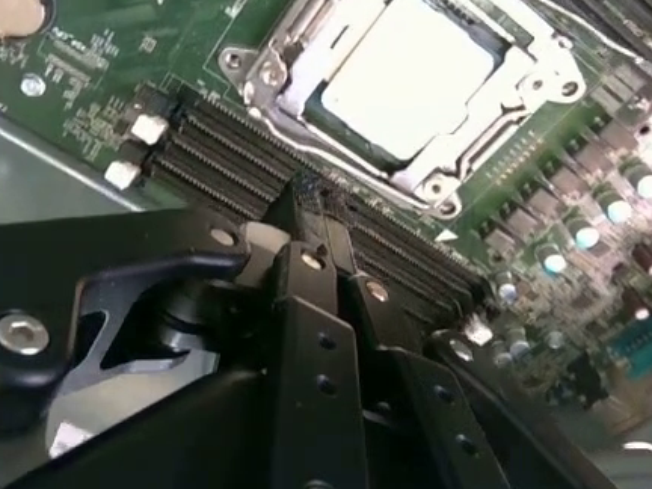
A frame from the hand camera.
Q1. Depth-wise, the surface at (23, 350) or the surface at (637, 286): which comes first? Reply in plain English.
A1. Closer: the surface at (23, 350)

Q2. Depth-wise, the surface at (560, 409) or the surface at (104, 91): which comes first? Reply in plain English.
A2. Closer: the surface at (104, 91)

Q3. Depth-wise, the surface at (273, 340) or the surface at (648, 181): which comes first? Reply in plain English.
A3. Closer: the surface at (273, 340)

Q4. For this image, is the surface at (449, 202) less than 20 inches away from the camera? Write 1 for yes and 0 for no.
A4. 1

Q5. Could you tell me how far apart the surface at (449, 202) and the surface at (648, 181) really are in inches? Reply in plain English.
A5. 2.6 inches or so.

